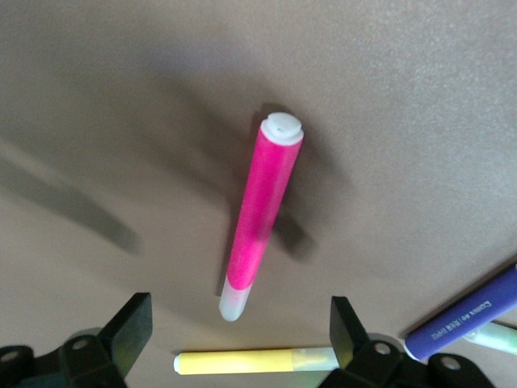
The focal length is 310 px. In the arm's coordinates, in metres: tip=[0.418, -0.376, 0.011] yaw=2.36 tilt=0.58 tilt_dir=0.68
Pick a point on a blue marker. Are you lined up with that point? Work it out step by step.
Blue marker: pixel (494, 299)
Going straight down, the gripper lands at: (243, 298)
Offset right in the image ≈ 0.132 m
Offset up in the image ≈ 0.008 m
Image right, in the arm's axes = (cos(yaw), sin(yaw)) = (cos(2.36), sin(2.36)) = (-0.710, 0.704)
Image up, in the arm's axes = (-sin(yaw), cos(yaw)) = (-0.704, -0.710)
Move = offset right × image right + offset up × image up = 0.132 × (-0.710, 0.704) + 0.008 × (-0.704, -0.710) = (-0.099, 0.087) m
Target = tip + move = (0.418, -0.376) + (-0.099, 0.087) = (0.319, -0.289) m
Distance to move = √((-0.099)² + 0.087²) = 0.132 m
Lined up (within 0.02 m)? 0.132 ≥ 0.02, so no
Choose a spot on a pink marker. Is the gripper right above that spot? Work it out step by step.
Pink marker: pixel (280, 133)
Going straight down, the gripper lands at: (243, 298)
Offset right in the image ≈ 0.018 m
Offset up in the image ≈ 0.102 m
Image right, in the arm's axes = (cos(yaw), sin(yaw)) = (cos(2.36), sin(2.36)) = (-0.710, 0.704)
Image up, in the arm's axes = (-sin(yaw), cos(yaw)) = (-0.704, -0.710)
Move = offset right × image right + offset up × image up = 0.018 × (-0.710, 0.704) + 0.102 × (-0.704, -0.710) = (-0.085, -0.060) m
Target = tip + move = (0.418, -0.376) + (-0.085, -0.060) = (0.333, -0.436) m
Distance to move = √((-0.085)² + (-0.060)²) = 0.104 m
Lined up (within 0.02 m)? 0.104 ≥ 0.02, so no
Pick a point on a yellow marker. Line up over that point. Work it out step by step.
Yellow marker: pixel (315, 359)
Going straight down, the gripper lands at: (243, 298)
Offset right in the image ≈ 0.048 m
Offset up in the image ≈ -0.087 m
Image right, in the arm's axes = (cos(yaw), sin(yaw)) = (cos(2.36), sin(2.36)) = (-0.710, 0.704)
Image up, in the arm's axes = (-sin(yaw), cos(yaw)) = (-0.704, -0.710)
Move = offset right × image right + offset up × image up = 0.048 × (-0.710, 0.704) + (-0.087) × (-0.704, -0.710) = (0.027, 0.096) m
Target = tip + move = (0.418, -0.376) + (0.027, 0.096) = (0.445, -0.280) m
Distance to move = √(0.027² + 0.096²) = 0.100 m
Lined up before moving (within 0.02 m)? 0.100 ≥ 0.02, so no
